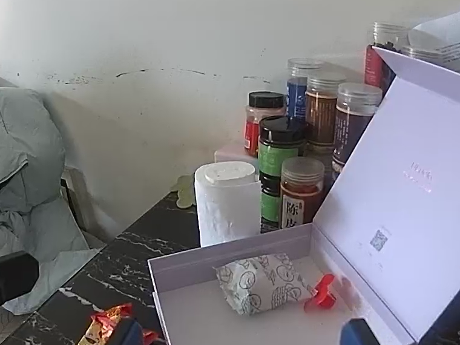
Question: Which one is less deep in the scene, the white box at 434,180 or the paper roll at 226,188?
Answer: white box

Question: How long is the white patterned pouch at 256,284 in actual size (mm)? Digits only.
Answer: 94

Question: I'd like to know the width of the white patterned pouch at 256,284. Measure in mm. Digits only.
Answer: 65

